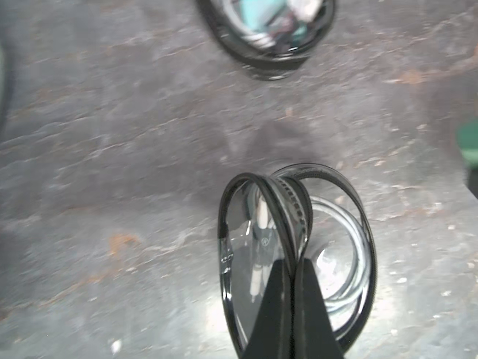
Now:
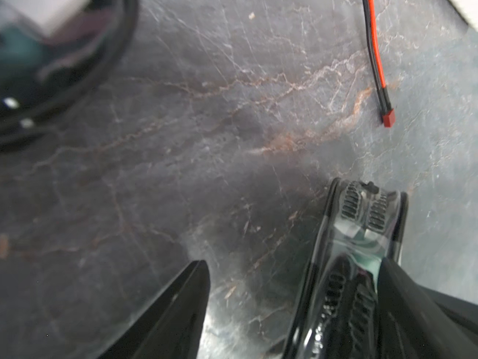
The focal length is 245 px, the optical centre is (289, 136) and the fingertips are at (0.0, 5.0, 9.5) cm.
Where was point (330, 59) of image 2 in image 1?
[447, 15]
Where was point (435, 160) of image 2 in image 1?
out of view
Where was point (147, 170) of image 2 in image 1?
[334, 88]
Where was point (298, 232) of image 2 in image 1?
[426, 139]
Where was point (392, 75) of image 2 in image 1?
out of view
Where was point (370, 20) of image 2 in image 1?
out of view
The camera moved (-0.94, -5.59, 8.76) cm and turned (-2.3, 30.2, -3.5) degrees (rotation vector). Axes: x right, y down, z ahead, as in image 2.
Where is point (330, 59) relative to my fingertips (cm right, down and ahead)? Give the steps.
In image 1: (447, 15)
Lens distortion: small, but non-square pixels can throw off triangulation
Depth by eye ≈ 16.7 cm
Right of the camera ≈ 2.8 cm
Down from the camera ≈ -4.9 cm
From the fingertips = (right, down, depth) - fingertips = (2.8, -4.9, 16.7) - (0.0, 5.0, 9.5) = (2.8, -9.9, 7.2) cm
Is that point where the fingertips would close? no
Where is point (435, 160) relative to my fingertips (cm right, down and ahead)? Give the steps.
In image 1: out of view, so can't triangulate
Depth by eye ≈ 29.0 cm
Right of the camera ≈ 17.2 cm
Down from the camera ≈ 2.7 cm
From the fingertips = (right, down, depth) - fingertips = (17.2, 2.7, 29.0) - (0.0, 5.0, 9.5) = (17.2, -2.3, 19.5) cm
Is that point where the fingertips would close? no
